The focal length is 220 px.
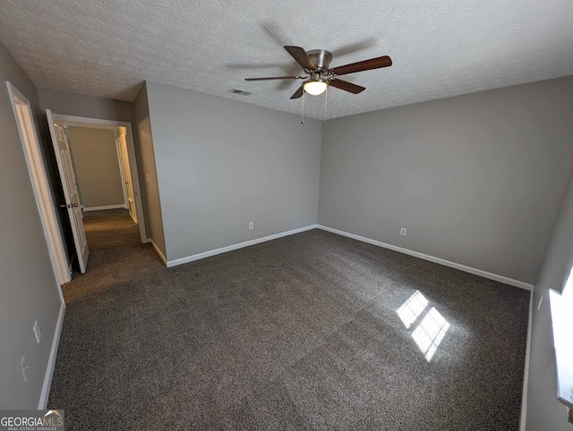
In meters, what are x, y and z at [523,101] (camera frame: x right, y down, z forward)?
(2.70, -1.30, 2.55)

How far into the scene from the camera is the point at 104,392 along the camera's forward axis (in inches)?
58.1

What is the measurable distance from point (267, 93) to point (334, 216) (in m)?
2.82

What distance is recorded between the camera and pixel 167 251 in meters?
3.17

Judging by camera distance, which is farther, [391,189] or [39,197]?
[391,189]

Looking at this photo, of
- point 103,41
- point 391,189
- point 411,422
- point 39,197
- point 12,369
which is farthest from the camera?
point 391,189

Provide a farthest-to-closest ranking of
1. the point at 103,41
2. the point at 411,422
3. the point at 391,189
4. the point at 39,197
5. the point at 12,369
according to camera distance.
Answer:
the point at 391,189 → the point at 39,197 → the point at 103,41 → the point at 411,422 → the point at 12,369

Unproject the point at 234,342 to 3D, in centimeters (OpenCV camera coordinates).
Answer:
(-45, 109, 191)

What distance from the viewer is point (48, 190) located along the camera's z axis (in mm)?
2527

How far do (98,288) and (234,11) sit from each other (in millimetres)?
3136

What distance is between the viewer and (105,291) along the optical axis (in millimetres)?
2609

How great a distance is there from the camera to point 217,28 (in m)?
1.58

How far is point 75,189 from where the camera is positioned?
3.47 metres

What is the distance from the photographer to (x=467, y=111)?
2930 millimetres

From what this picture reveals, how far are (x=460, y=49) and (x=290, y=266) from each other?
2923mm

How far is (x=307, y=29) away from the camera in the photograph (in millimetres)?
1575

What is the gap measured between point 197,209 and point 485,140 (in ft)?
13.2

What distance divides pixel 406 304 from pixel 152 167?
3603 mm

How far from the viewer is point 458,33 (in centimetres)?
158

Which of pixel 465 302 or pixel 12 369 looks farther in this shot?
pixel 465 302

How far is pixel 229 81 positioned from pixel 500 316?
3.87 m

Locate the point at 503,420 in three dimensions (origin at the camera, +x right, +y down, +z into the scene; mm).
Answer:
(1319, 1249, 1358)

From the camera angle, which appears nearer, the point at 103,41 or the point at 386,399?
the point at 386,399
